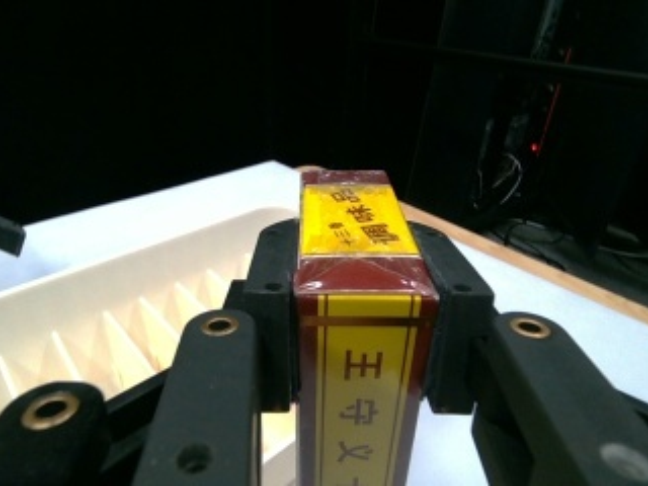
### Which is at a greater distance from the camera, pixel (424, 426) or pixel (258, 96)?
pixel (258, 96)

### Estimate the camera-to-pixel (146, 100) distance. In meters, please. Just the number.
1.16

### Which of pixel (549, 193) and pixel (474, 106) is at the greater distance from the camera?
pixel (549, 193)

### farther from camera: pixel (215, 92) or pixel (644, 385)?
pixel (215, 92)

